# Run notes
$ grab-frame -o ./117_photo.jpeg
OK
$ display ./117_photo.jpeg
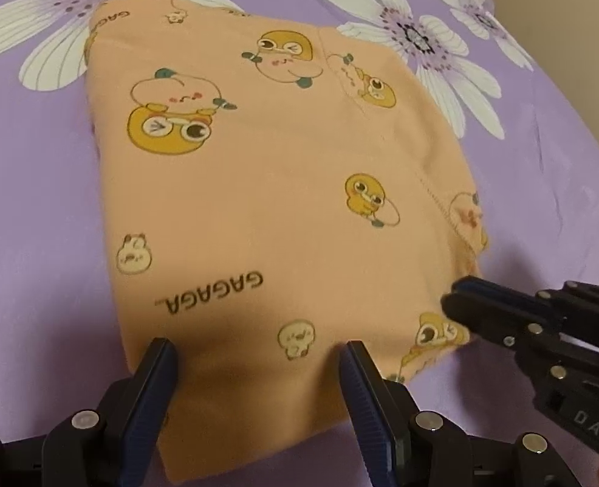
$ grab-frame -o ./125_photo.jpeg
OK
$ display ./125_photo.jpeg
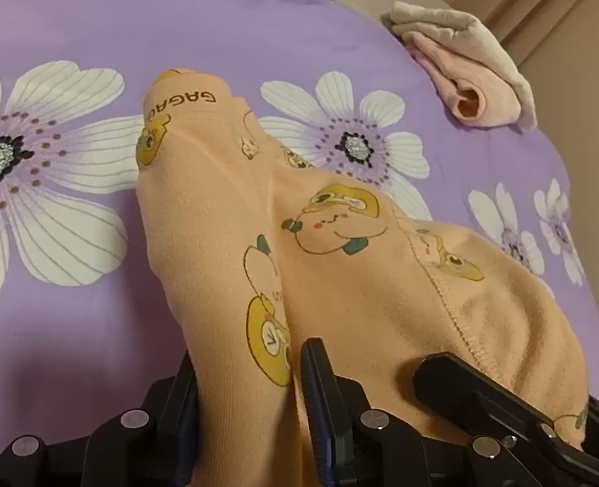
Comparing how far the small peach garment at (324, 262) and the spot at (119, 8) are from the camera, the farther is the spot at (119, 8).
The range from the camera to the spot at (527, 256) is 50.1 centimetres.
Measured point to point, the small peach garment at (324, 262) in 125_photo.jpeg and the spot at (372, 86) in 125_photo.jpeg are 39.8 centimetres apart.
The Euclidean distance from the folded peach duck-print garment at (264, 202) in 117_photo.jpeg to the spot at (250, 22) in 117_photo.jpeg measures 13.6 centimetres.
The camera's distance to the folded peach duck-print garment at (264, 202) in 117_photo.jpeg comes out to 13.6 centimetres.
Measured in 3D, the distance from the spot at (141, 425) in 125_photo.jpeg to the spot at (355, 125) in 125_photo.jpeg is 39.3 centimetres.
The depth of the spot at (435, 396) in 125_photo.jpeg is 10.6 centimetres.
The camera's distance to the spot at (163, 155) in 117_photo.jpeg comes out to 13.1 centimetres.
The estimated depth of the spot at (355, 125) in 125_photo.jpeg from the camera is 40.9 centimetres.
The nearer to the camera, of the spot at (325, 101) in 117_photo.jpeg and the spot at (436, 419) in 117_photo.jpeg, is the spot at (436, 419) in 117_photo.jpeg.
